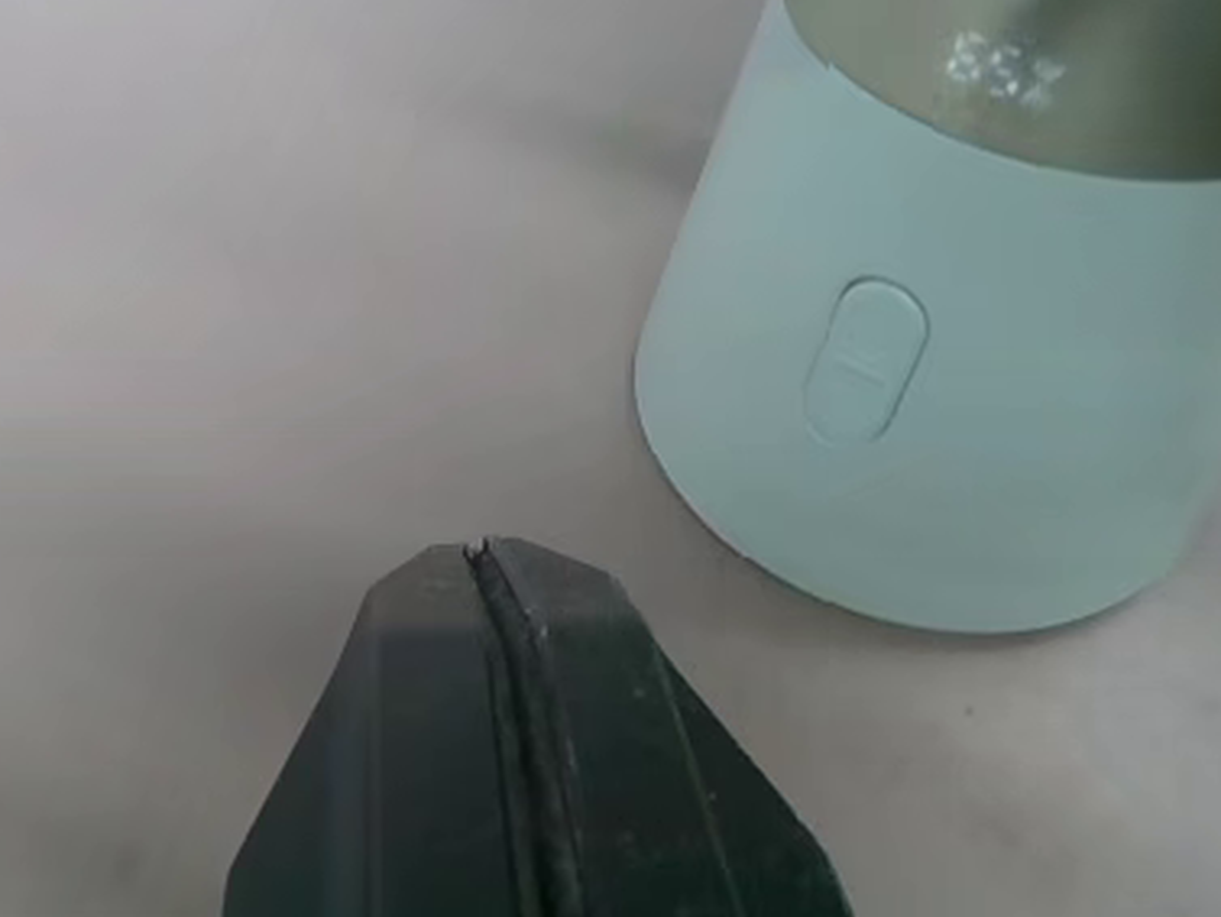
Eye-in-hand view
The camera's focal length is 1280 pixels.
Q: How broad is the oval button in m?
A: 0.010
